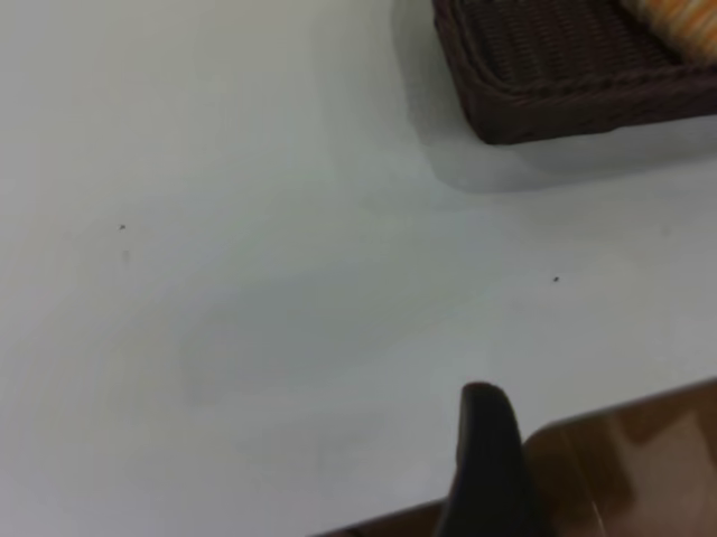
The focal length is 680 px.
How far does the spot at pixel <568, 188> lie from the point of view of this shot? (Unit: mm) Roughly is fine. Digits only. 360
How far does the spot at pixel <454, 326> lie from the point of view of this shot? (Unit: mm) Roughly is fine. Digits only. 316
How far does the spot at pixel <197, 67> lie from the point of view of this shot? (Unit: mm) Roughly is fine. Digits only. 394
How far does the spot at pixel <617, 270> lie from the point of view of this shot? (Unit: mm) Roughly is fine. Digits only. 335
